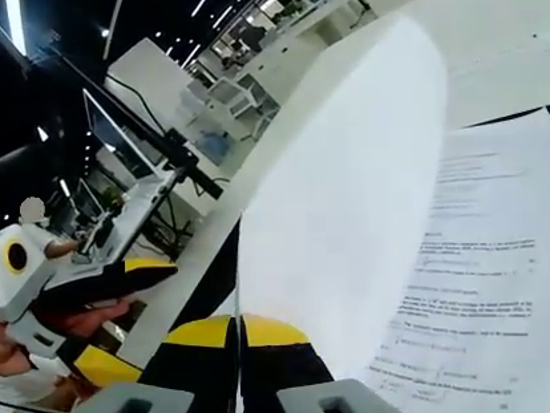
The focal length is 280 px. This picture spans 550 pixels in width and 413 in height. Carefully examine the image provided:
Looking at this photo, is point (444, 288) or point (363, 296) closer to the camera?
point (444, 288)

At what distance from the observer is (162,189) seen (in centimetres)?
48.6

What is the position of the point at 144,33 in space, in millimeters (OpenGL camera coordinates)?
(-2301, 3214, -4060)

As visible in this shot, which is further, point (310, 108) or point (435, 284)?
point (310, 108)

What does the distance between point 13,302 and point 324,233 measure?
303 mm

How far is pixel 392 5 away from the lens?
1.606 meters

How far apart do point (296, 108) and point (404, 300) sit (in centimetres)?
60.8

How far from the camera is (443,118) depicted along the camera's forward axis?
0.271 m

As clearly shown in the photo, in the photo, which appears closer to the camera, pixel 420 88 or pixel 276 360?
pixel 276 360

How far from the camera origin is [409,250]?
20.5 centimetres

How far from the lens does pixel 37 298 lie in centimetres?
17.1

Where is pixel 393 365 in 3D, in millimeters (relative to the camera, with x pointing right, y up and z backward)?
(81, -102, -150)

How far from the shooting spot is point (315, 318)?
22.7 centimetres

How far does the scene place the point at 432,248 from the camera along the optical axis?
18.9 centimetres

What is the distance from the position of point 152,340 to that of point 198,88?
3803 millimetres

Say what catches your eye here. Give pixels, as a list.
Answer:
- sheet (354,177)

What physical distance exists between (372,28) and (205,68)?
196.83 inches

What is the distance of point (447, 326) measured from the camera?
0.468 feet
